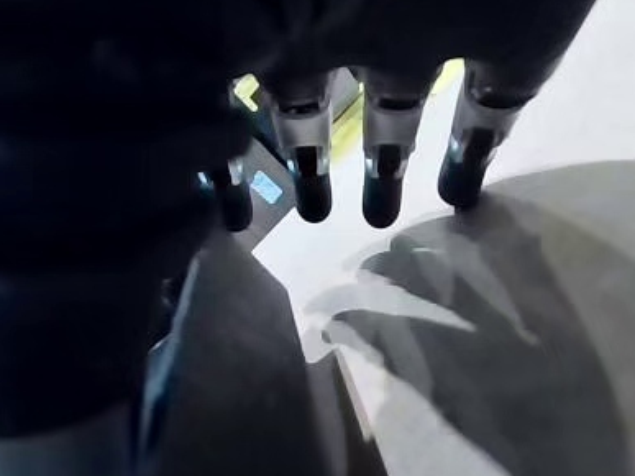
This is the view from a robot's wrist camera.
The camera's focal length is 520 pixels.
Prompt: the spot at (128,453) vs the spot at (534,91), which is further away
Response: The spot at (534,91)

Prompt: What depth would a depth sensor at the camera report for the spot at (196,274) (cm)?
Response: 13.1 centimetres

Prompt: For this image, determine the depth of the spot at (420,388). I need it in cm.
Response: 12.6 centimetres

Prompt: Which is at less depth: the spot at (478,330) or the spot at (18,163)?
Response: The spot at (18,163)

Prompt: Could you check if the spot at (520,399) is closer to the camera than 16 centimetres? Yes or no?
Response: Yes

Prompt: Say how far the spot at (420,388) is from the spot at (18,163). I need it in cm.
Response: 10.1 centimetres

